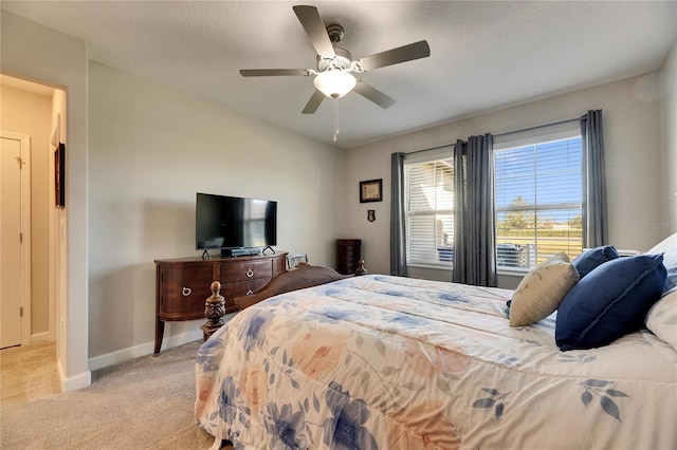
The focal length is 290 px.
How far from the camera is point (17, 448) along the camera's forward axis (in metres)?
1.55

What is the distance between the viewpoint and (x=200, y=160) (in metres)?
3.16

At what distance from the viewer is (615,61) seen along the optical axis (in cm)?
244

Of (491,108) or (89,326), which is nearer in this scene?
(89,326)

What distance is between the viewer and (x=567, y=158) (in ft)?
10.1

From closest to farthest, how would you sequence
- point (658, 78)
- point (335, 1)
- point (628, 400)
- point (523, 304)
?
point (628, 400), point (523, 304), point (335, 1), point (658, 78)

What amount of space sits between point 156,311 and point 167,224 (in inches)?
33.4

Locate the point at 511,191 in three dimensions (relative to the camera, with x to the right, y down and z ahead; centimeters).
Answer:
(207, -40, 343)

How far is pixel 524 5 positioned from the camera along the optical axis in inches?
71.9

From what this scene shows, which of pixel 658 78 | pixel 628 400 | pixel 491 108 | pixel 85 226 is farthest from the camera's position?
pixel 491 108

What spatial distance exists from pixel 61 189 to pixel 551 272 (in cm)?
317

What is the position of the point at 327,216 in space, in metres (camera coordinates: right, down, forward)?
(-0.18, -0.15, 4.71)

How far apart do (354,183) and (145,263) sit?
323cm

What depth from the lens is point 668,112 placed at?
2383mm

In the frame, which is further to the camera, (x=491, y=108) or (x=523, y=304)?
(x=491, y=108)

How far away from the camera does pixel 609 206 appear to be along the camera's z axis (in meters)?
2.80

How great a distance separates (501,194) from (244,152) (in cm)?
320

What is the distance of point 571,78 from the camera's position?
8.91 ft

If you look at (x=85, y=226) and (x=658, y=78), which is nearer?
(x=85, y=226)

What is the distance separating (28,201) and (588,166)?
5682 millimetres

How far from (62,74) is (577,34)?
373 cm

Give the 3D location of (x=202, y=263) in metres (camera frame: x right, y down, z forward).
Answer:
(-1.25, 0.35, 2.63)

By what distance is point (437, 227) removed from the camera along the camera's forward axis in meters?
4.09
